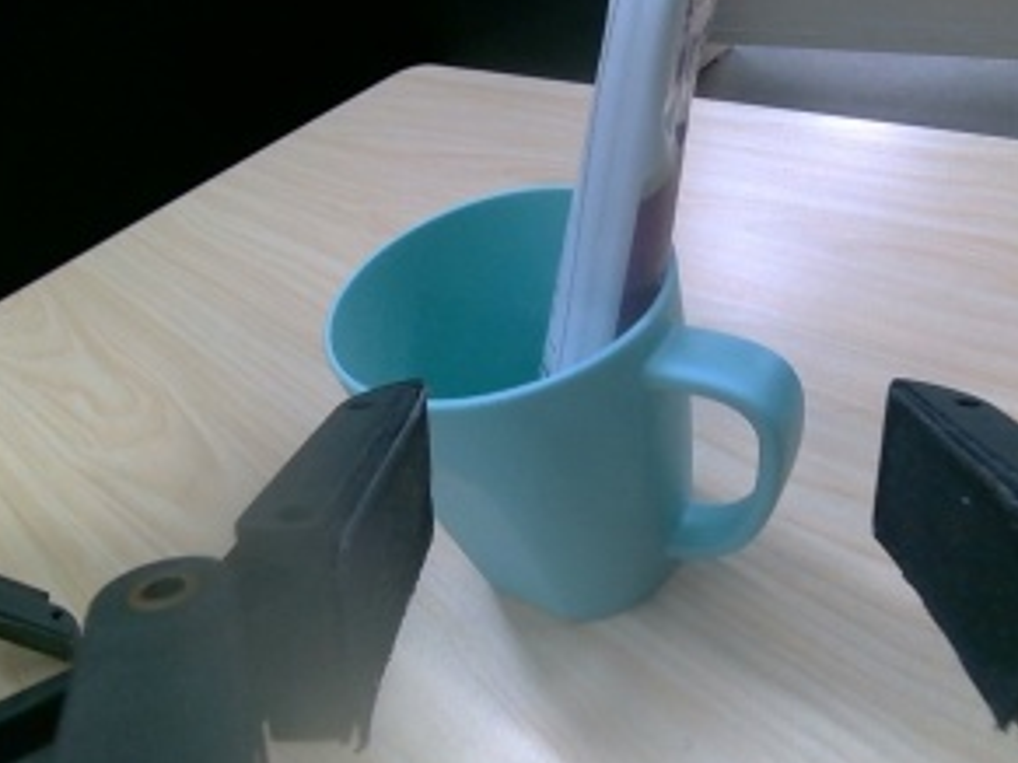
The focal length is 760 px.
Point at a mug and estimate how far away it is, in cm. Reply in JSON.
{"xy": [571, 516], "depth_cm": 18.4}
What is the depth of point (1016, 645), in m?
0.074
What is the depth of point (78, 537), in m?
0.301
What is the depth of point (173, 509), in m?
0.300
